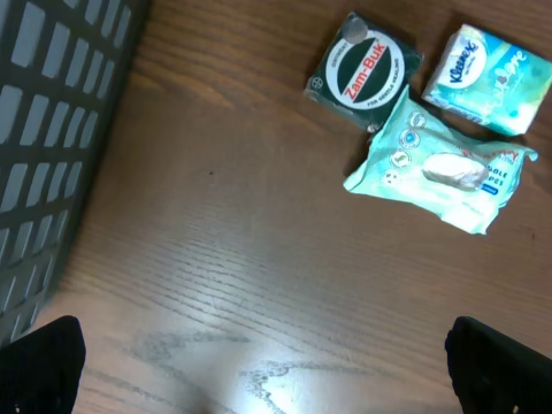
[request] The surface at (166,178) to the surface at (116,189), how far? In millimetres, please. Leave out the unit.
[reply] 43
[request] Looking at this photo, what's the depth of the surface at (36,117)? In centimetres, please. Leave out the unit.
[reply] 18.1
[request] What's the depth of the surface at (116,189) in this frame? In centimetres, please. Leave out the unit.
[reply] 30.5
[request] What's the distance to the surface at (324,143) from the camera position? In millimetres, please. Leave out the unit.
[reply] 299
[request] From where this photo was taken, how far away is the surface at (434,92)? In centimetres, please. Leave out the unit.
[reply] 27.1
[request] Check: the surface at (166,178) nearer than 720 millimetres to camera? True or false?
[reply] True
